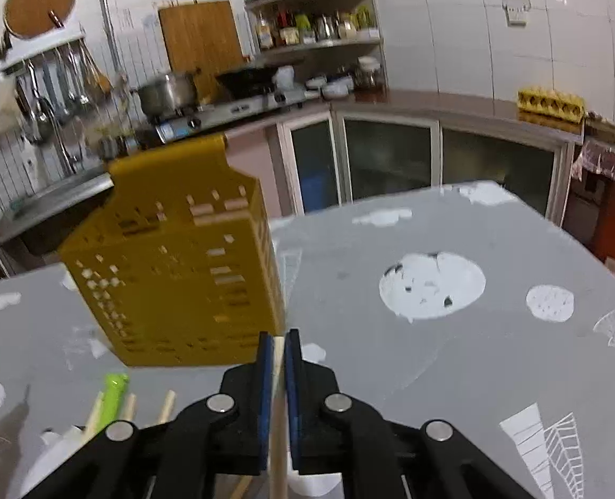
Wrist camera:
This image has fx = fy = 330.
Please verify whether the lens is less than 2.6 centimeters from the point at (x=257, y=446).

no

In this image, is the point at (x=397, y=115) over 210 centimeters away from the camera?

no

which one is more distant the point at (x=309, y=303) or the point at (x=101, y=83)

the point at (x=101, y=83)

